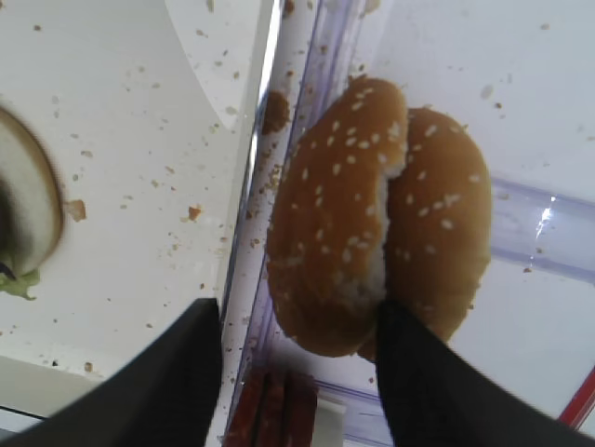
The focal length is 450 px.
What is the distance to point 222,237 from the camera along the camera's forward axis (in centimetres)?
21.2

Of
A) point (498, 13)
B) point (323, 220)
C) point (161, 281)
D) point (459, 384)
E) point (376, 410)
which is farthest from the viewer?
point (376, 410)

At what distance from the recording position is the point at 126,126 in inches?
7.62

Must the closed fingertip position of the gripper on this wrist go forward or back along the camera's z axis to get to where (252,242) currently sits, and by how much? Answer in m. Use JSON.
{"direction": "forward", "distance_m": 0.095}

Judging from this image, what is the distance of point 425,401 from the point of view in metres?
0.081

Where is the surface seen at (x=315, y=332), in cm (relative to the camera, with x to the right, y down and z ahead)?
(0.4, 3.3, 12.2)

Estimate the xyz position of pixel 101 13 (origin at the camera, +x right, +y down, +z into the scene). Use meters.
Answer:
(-0.076, -0.075, 0.175)

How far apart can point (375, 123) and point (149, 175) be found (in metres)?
0.122

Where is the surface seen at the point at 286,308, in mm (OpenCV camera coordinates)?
(-4, 28, 128)

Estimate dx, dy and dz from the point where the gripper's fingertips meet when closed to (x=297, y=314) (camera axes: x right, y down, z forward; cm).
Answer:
(0.0, -0.5, 0.4)

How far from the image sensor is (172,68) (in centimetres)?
18.1

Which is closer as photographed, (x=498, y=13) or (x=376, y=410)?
(x=498, y=13)

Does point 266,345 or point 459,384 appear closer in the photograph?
point 459,384

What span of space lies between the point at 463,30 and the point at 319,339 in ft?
0.401

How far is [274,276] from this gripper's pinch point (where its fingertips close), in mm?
20

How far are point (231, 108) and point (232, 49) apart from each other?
23 mm

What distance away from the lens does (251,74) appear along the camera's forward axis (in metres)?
0.179

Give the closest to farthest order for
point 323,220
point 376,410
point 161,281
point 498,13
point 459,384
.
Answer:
point 459,384 → point 323,220 → point 498,13 → point 161,281 → point 376,410

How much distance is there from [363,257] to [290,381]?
12.5cm

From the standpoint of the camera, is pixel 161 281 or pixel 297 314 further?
pixel 161 281

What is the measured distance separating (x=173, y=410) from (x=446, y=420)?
0.047 metres

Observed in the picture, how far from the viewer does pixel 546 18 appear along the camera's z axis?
16.2 cm

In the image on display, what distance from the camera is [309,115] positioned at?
186 millimetres

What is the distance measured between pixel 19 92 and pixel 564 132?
222mm

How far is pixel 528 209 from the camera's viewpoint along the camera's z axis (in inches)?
7.57

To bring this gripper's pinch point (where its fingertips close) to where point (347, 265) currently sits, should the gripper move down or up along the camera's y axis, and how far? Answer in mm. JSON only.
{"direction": "up", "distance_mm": 19}

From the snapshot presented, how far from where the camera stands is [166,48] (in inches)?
7.02
